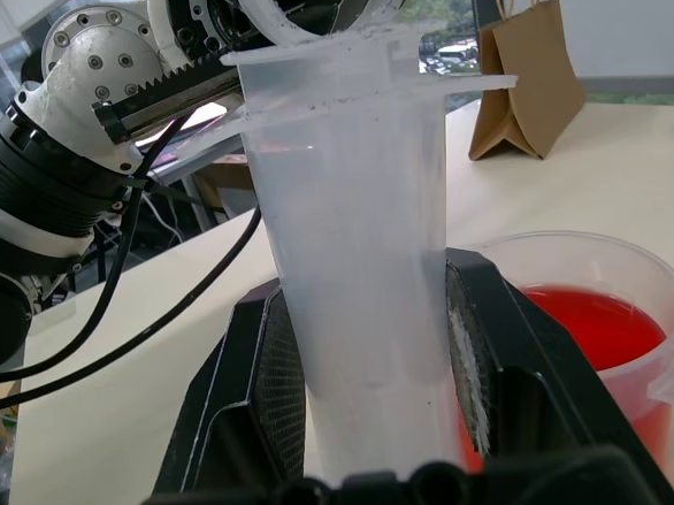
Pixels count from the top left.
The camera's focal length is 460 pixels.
Please determine how far apart the spot at pixel <44, 243> and the spot at pixel <16, 115> are.
A: 5.9 cm
B: 0.9 cm
C: 1.7 cm
D: 3.1 cm
=> A
If I'm looking through this camera, how far away is the spot at pixel <337, 308>?
A: 14.0 cm
B: 23.3 cm
C: 39.0 cm
D: 8.4 cm
=> D
Length of the straight line joining the spot at pixel <297, 296> and the spot at pixel <337, 308>?
=> 0.8 cm
